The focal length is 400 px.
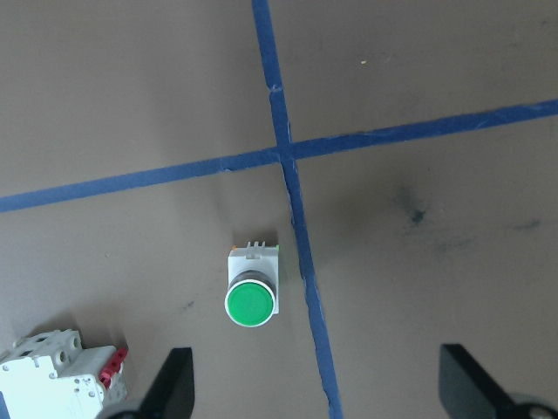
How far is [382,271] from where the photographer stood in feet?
0.896

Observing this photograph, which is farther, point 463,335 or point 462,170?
point 463,335

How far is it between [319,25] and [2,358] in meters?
0.286

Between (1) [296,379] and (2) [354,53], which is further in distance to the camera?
(1) [296,379]

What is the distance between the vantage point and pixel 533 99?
25.4 cm

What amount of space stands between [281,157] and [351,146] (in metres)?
0.046

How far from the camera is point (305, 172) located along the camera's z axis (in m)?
0.261

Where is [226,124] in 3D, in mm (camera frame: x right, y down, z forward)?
(-36, -52, 255)

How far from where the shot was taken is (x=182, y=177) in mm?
261

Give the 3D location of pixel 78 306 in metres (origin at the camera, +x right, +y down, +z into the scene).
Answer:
(-0.140, 0.068, 0.276)

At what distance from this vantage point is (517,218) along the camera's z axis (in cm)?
26.8

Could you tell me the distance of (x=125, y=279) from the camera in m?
0.272

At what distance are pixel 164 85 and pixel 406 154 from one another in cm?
15.9

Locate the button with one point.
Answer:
(251, 297)

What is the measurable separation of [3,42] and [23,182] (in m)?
0.086

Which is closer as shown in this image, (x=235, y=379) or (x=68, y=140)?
(x=68, y=140)

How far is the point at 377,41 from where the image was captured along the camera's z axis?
9.73 inches

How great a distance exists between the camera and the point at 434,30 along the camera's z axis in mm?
246
